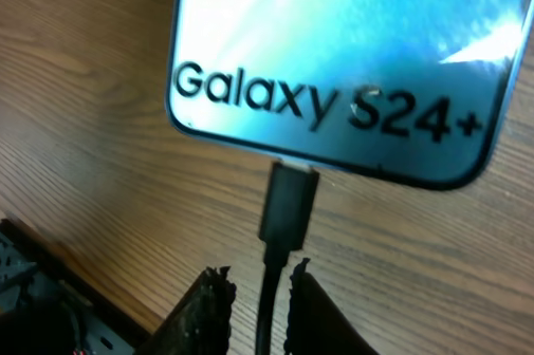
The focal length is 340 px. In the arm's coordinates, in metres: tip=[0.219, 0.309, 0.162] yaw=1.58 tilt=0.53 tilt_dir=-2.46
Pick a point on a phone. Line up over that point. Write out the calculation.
Phone: pixel (344, 73)
Going straight down, the gripper lands at: (344, 204)
Gap right in the image ≈ 0.024 m
Gap up in the image ≈ 0.055 m
Image right, in the arm's axes = (cos(yaw), sin(yaw)) = (cos(1.58), sin(1.58)) = (-0.009, 1.000)
Image up, in the arm's axes = (-sin(yaw), cos(yaw)) = (-1.000, -0.009)
Move = gap right × image right + gap up × image up = 0.024 × (-0.009, 1.000) + 0.055 × (-1.000, -0.009) = (-0.055, 0.024) m
New position = tip + move = (0.219, 0.309) + (-0.055, 0.024) = (0.164, 0.333) m
Distance to move = √((-0.055)² + 0.024²) = 0.060 m
Lined up before the move (within 0.02 m)? 0.060 ≥ 0.02, so no
